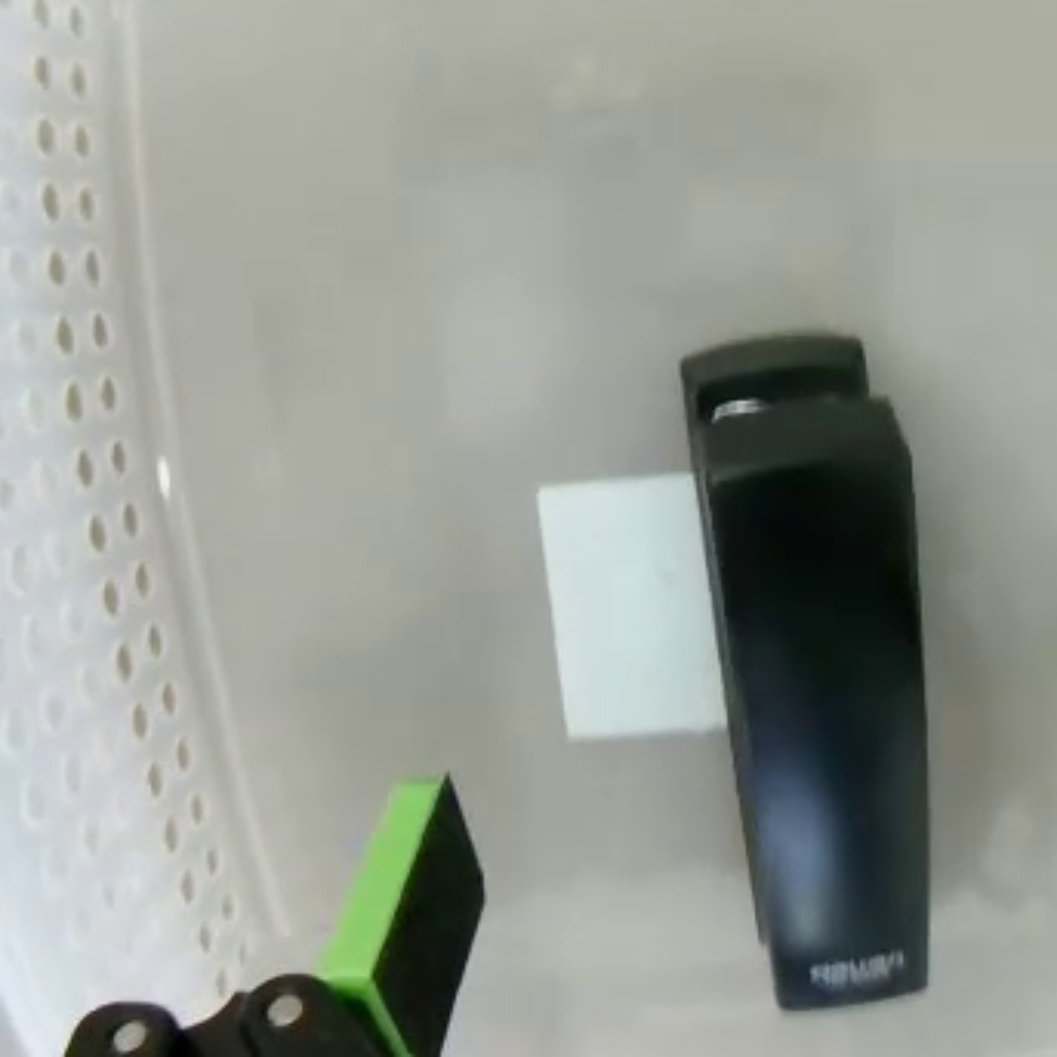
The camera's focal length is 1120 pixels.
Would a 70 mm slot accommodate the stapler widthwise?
yes
